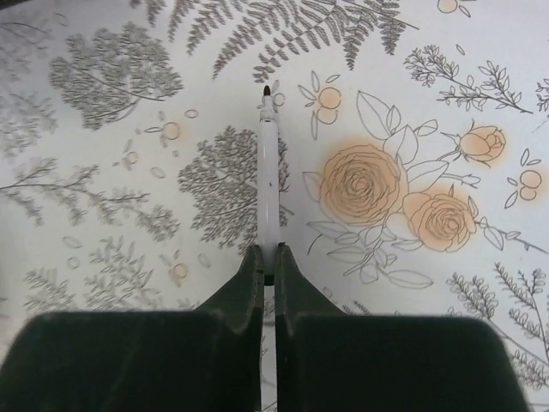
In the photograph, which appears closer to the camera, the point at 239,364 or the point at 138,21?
the point at 239,364

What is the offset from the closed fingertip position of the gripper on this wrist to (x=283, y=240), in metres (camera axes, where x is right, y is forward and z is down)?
(0.006, 0.017, -0.004)

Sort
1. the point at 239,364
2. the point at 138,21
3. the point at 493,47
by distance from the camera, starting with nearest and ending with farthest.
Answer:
the point at 239,364 < the point at 493,47 < the point at 138,21

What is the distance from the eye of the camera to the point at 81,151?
0.592 ft

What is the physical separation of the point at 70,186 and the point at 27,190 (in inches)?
1.06

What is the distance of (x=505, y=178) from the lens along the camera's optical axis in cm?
15.1

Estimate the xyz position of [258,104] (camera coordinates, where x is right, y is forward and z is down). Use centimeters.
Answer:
(-0.8, 16.6, -5.2)

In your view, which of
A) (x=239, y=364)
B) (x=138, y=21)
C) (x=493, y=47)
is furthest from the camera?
(x=138, y=21)

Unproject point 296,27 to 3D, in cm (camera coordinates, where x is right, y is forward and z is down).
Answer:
(1.0, 16.2, -8.8)

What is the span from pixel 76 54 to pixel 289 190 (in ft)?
0.45

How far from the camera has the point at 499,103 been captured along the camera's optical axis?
0.15 metres

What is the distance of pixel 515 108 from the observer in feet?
0.49

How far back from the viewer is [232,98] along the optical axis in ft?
0.55

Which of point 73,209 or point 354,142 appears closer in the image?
point 354,142

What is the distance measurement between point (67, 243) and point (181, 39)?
12.5cm

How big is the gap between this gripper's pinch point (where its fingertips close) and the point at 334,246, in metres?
0.03

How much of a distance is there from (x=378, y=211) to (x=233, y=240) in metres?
0.07

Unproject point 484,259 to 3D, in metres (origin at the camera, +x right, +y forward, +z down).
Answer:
(0.096, 0.153, 0.023)

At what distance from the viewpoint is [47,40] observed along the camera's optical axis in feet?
0.59

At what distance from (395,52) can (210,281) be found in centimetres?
14.2

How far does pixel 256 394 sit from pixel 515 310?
137 mm

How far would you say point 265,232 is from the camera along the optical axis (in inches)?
5.66

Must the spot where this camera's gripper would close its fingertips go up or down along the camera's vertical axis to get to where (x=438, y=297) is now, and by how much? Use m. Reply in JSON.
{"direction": "down", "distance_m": 0.022}

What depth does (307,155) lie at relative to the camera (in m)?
0.16

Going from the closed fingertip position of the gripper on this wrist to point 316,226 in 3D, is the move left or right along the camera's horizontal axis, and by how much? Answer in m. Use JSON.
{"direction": "right", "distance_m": 0.022}

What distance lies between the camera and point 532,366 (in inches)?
5.97

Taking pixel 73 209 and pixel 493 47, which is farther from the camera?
pixel 73 209
